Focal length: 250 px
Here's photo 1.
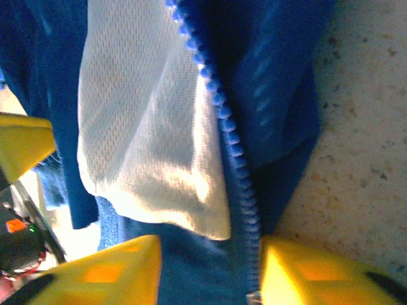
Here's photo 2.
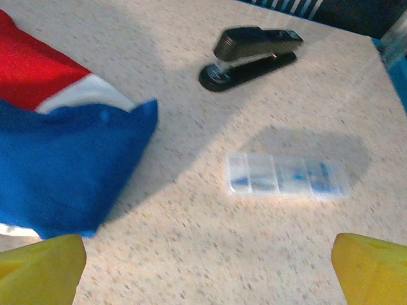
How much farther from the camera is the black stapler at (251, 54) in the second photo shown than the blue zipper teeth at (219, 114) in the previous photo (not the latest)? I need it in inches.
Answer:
8.0
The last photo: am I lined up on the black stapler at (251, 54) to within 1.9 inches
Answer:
no
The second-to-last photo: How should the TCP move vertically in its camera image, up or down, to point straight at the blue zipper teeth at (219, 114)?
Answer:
up
